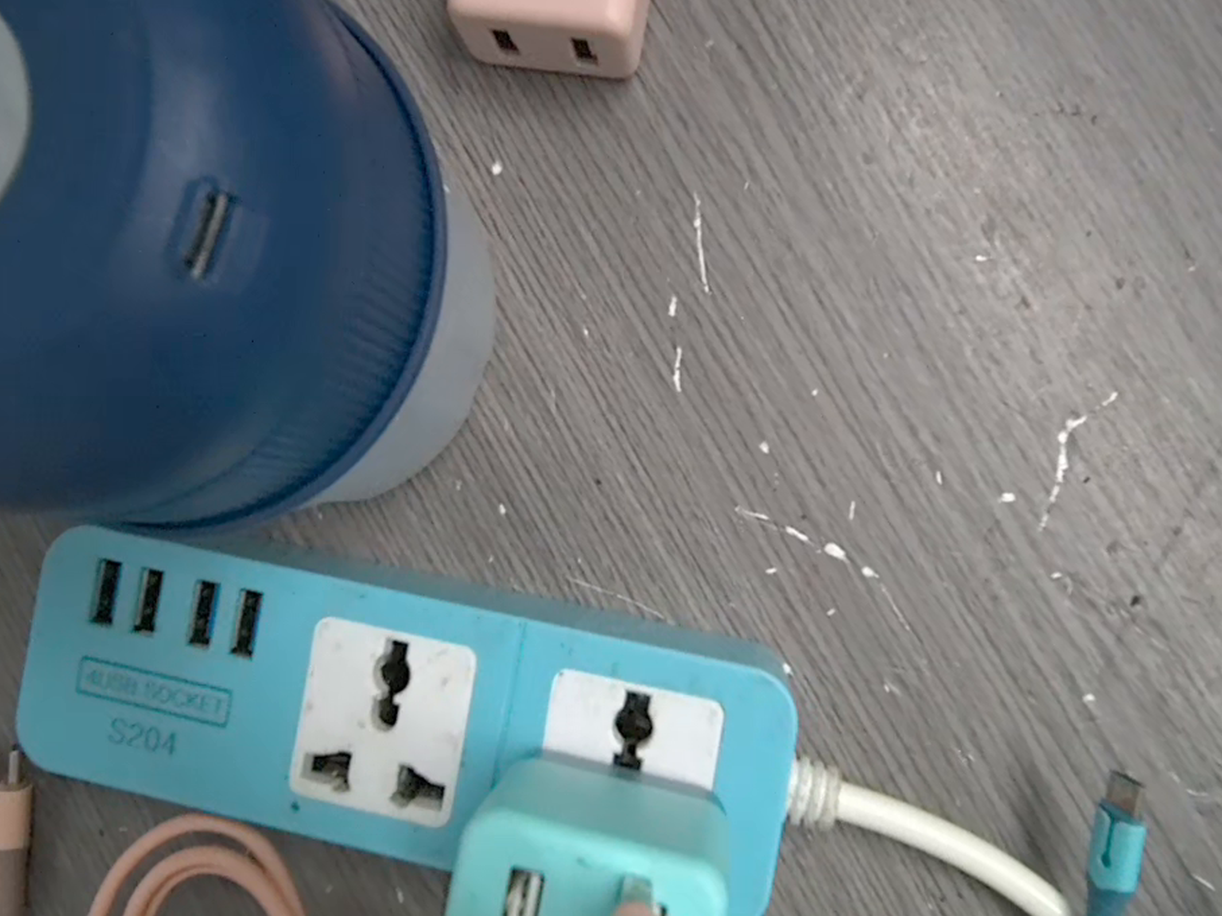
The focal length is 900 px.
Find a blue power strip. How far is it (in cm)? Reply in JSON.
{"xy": [288, 691], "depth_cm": 17.7}
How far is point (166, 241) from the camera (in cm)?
9.9
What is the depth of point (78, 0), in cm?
9.7
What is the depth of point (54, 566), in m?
0.185
